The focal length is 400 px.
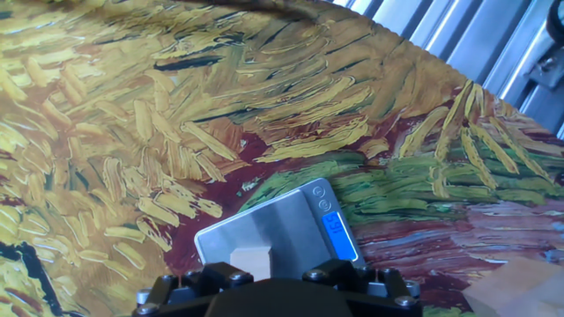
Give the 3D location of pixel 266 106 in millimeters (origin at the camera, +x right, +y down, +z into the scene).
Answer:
(-17, -44, 363)

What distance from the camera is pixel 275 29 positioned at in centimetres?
37.0

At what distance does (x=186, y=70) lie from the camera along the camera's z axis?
37.0 centimetres

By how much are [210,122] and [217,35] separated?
0.271 feet

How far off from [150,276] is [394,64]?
28.7 centimetres

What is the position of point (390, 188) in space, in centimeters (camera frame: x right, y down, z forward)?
(9.3, 3.0, 35.0)

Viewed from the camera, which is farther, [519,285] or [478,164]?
[478,164]

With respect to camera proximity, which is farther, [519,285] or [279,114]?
[279,114]

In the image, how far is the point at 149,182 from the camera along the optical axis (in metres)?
0.357

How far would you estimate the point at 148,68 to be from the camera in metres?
0.372

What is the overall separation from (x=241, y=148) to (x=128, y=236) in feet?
0.411

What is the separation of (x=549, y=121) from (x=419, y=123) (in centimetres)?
11.6

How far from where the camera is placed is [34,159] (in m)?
0.363

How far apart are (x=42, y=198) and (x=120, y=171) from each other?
2.88 inches

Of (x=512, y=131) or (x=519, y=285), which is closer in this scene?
(x=519, y=285)

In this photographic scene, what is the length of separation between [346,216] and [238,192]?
3.85 inches

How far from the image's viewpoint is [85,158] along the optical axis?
36.2cm

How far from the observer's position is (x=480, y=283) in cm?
33.1

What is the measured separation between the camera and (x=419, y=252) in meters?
0.342

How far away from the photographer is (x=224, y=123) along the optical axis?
36.2 cm

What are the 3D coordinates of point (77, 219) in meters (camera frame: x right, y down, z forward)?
(-0.184, 0.057, 0.355)
